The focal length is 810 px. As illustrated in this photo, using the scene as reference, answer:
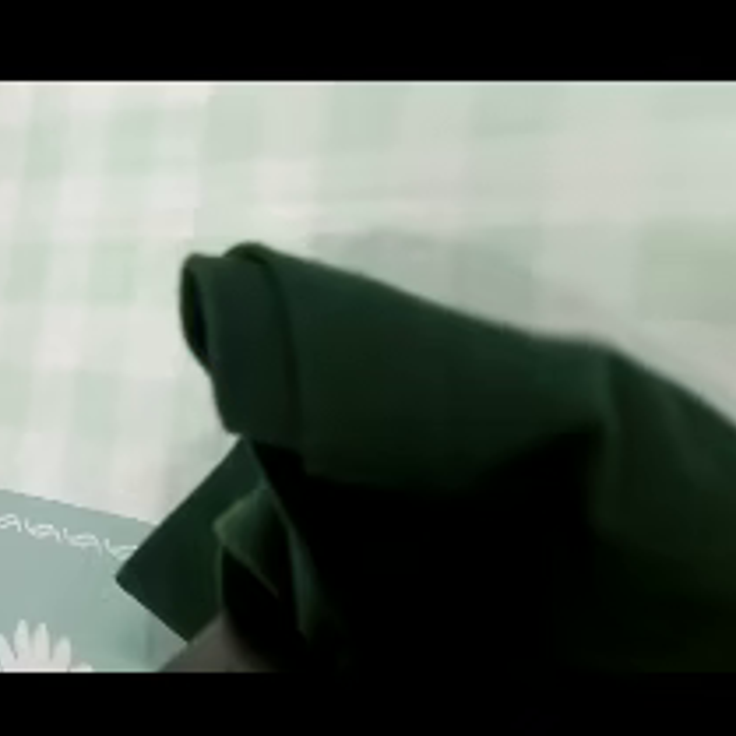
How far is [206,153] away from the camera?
450 millimetres

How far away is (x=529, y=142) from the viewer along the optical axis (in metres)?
0.356

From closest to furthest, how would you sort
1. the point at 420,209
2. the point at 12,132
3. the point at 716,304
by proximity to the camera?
the point at 716,304
the point at 420,209
the point at 12,132

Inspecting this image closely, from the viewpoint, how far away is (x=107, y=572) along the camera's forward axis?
44.2cm

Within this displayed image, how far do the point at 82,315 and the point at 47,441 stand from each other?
80 mm

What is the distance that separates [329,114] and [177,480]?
0.670 feet

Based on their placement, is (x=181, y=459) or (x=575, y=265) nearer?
(x=575, y=265)

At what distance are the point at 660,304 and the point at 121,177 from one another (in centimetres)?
31.9

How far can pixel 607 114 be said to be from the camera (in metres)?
0.342

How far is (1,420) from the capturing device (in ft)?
1.661

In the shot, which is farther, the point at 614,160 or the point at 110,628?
the point at 110,628

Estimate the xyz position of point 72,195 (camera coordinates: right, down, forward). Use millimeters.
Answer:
(-185, -108, 503)

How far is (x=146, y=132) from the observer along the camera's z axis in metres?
0.478

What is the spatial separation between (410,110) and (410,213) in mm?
51

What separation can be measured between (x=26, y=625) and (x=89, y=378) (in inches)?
6.14

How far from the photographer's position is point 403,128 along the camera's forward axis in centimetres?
38.8

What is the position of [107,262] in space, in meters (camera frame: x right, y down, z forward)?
(-0.155, -0.063, 0.476)

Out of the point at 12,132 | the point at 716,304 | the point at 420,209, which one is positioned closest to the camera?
the point at 716,304

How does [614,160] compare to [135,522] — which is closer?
[614,160]

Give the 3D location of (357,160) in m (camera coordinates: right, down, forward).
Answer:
(-0.005, -0.100, 0.397)

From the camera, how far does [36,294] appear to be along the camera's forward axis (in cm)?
50.5

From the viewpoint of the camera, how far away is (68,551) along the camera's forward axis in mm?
459

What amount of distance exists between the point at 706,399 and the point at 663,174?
9.0cm
